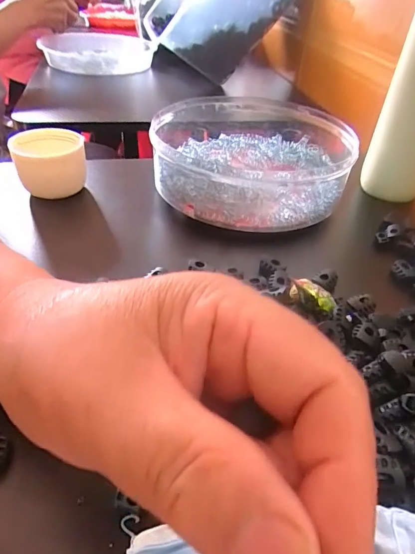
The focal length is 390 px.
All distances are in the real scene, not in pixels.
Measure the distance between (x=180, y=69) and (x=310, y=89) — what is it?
0.742 feet

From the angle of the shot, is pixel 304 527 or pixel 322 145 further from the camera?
pixel 322 145

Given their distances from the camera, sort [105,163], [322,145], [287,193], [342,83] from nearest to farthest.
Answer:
[287,193]
[322,145]
[105,163]
[342,83]

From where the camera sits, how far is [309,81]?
643mm

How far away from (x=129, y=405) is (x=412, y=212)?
41.5 cm

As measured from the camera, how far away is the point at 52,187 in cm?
36.7

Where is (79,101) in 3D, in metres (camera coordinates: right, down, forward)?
(-0.259, -0.354, 0.782)

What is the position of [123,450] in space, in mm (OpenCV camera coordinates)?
(-17, 36, 81)

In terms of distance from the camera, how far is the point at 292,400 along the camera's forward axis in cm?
8.9

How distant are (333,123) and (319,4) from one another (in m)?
0.300

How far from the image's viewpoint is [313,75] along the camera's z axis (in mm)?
624

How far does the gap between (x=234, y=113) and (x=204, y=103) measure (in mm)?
43

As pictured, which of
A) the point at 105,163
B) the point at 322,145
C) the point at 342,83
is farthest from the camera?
the point at 342,83

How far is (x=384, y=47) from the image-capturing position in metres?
0.585

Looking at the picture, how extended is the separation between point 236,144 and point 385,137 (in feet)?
0.520

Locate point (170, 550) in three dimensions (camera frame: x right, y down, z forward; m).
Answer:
(-0.015, 0.110, 0.156)

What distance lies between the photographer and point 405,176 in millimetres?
450

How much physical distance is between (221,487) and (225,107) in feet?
1.422

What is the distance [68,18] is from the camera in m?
0.751

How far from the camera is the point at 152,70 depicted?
730mm

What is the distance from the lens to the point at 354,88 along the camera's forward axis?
0.646 metres

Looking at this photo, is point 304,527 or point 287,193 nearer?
point 304,527

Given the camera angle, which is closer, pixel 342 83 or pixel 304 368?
pixel 304 368
